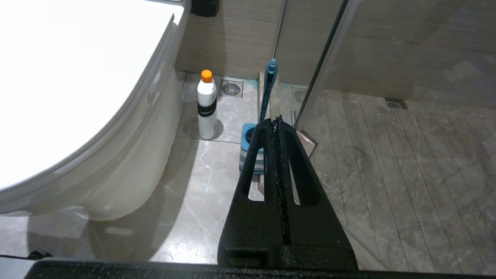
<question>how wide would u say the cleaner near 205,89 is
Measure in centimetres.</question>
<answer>~6 cm.</answer>
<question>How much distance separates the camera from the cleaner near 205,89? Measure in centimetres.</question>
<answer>~75 cm.</answer>
